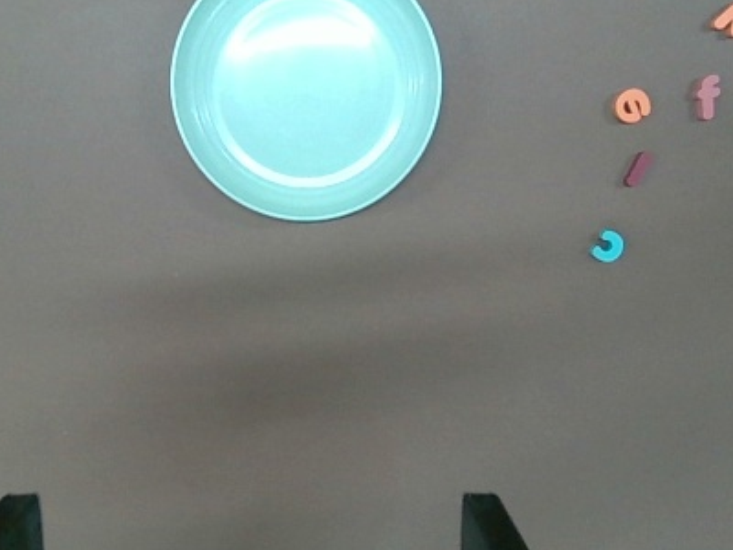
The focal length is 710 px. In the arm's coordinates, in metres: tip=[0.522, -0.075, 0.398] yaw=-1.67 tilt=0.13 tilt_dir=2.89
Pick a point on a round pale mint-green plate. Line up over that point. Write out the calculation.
Round pale mint-green plate: pixel (306, 54)
Spot straight below the gripper: (294, 215)
Offset right in the picture ≈ 0.011 m
Offset up in the picture ≈ 0.119 m
Picture right, in the arm's axes = (cos(yaw), sin(yaw)) = (cos(-1.67), sin(-1.67)) = (-0.099, -0.995)
Picture up, in the arm's axes = (-sin(yaw), cos(yaw)) = (0.995, -0.099)
Move = offset right · picture right + offset up · picture up = 0.011 · (-0.099, -0.995) + 0.119 · (0.995, -0.099) = (0.117, -0.023) m
Goal = tip + move = (0.522, -0.075) + (0.117, -0.023) = (0.639, -0.098) m
Distance to move = √(0.117² + (-0.023)²) = 0.119 m
Lined up before moving (within 0.02 m)? 0.119 ≥ 0.02, so no
